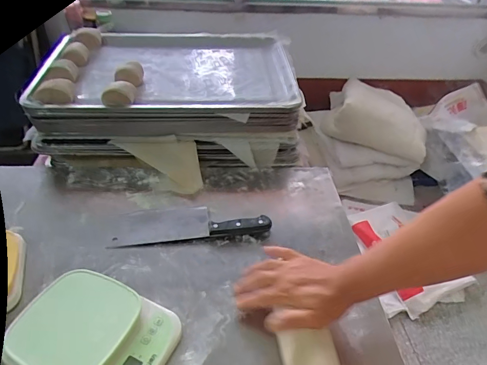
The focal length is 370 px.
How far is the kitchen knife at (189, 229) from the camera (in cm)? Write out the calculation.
Edges: (111, 231), (269, 217)
Actual size across the line of sight ≈ 28.4 cm
Size in pixels = sqrt((269 - 111)^2 + (231 - 217)^2) = 159 px
Depth = focal length * actual size / size in pixels = 370 * 28.4 / 159 = 66.1 cm
